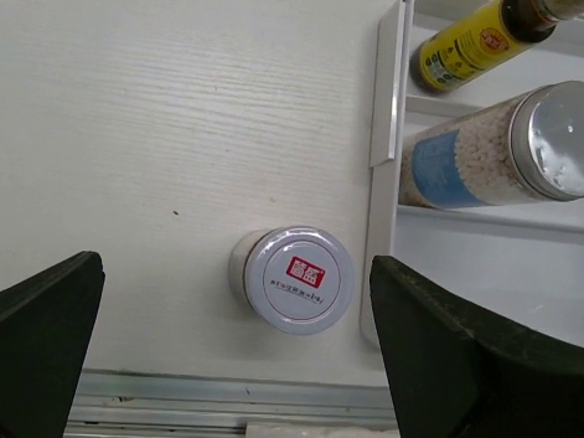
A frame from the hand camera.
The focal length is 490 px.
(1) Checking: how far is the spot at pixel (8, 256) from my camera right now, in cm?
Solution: 31.9 cm
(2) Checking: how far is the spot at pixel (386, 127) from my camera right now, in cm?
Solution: 35.5 cm
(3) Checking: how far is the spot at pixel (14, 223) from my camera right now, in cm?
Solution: 32.0 cm
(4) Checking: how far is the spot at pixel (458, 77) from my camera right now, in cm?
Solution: 35.3 cm
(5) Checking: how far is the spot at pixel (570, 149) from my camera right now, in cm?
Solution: 24.0 cm
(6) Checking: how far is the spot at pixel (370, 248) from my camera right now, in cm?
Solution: 37.3 cm
